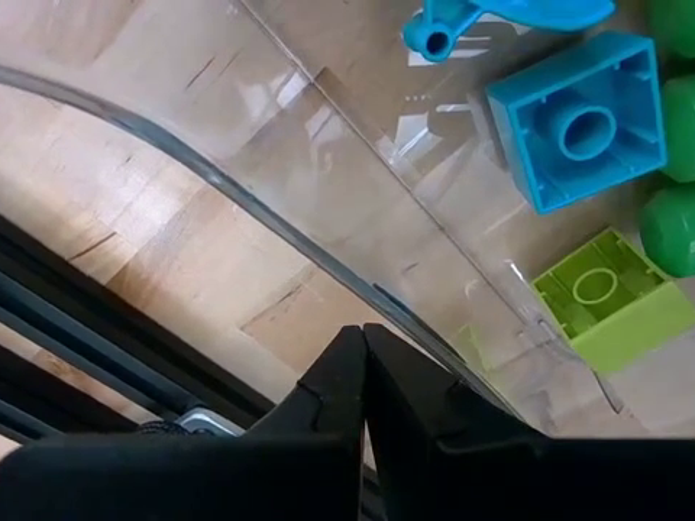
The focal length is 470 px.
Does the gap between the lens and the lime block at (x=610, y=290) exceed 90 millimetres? yes
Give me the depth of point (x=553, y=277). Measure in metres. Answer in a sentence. The distance between the lens and point (x=553, y=277) is 0.161 metres.
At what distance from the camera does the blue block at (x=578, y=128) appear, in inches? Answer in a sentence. Measured from the camera, the blue block at (x=578, y=128) is 4.9 inches away.
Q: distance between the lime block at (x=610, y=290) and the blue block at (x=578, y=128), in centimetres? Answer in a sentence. In the real scene, the lime block at (x=610, y=290) and the blue block at (x=578, y=128) are separated by 5.4 centimetres, point to point.
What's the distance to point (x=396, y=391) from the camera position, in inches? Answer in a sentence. Point (x=396, y=391) is at a depth of 2.9 inches.
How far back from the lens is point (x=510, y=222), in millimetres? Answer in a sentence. From where the picture was taken, point (x=510, y=222) is about 153 millimetres away.
